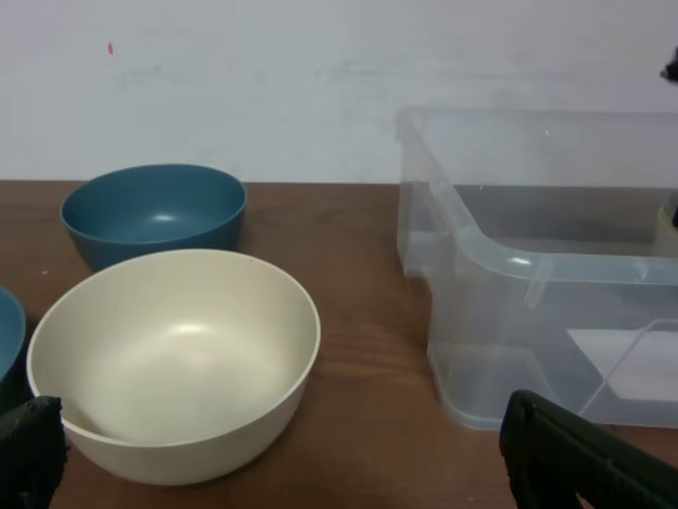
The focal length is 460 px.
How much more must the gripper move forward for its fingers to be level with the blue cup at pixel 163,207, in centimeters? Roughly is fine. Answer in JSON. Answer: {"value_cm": 38}
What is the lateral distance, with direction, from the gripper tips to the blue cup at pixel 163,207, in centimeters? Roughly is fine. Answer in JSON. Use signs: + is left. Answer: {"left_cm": 12}
